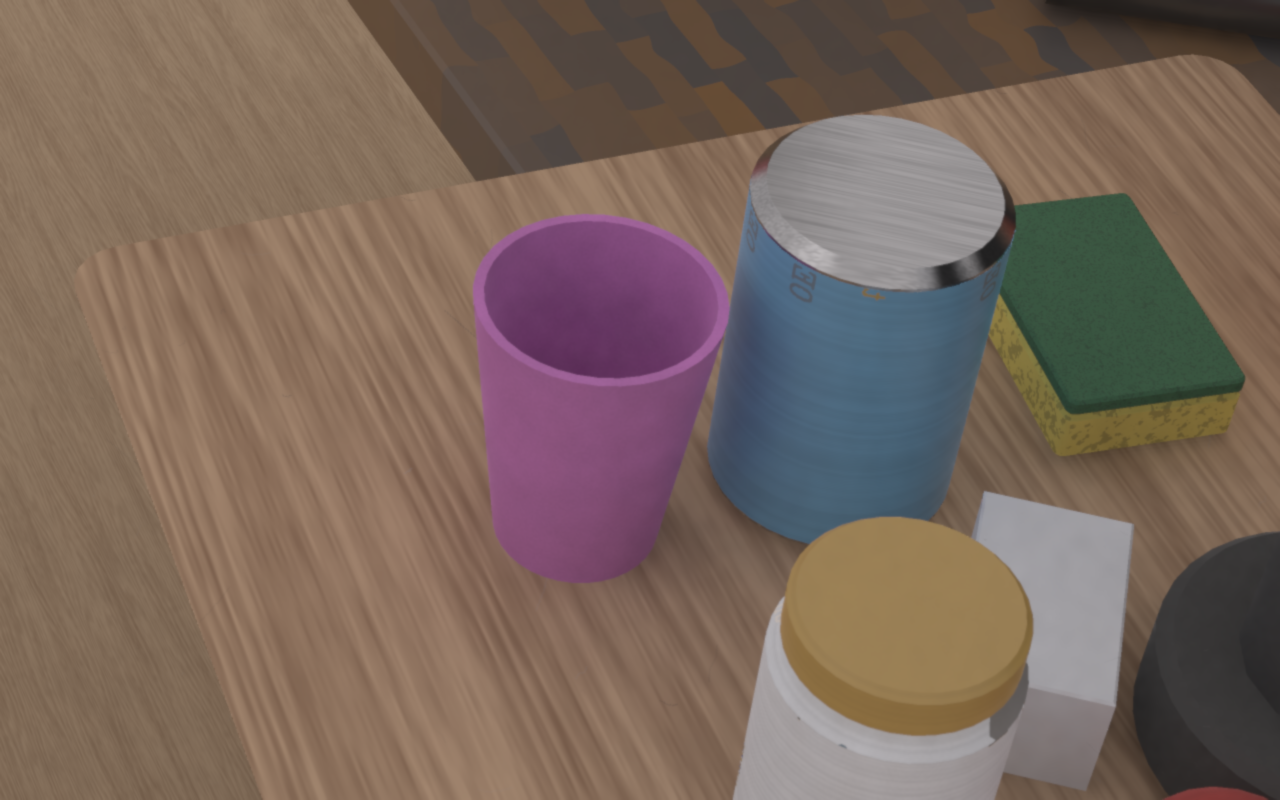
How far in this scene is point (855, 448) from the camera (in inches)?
28.43

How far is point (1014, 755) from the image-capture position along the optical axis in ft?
2.28

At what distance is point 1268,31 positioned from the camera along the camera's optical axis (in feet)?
3.15

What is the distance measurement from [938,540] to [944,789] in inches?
2.32

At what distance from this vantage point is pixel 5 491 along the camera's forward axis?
195.2cm

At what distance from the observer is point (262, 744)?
0.69 meters

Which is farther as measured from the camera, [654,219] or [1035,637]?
[654,219]

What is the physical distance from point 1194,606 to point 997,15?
12.90 inches

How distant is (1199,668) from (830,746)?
14.5 centimetres

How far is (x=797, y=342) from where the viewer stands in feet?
2.31

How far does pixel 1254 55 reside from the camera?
0.96 m

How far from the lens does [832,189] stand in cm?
70.2

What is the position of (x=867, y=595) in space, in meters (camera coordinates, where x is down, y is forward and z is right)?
(0.045, 0.597, 0.053)

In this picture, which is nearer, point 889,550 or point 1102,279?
point 889,550

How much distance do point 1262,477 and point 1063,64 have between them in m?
0.21

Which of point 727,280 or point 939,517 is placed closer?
point 939,517

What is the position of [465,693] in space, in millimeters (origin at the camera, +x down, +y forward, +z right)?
(80, 704, -48)
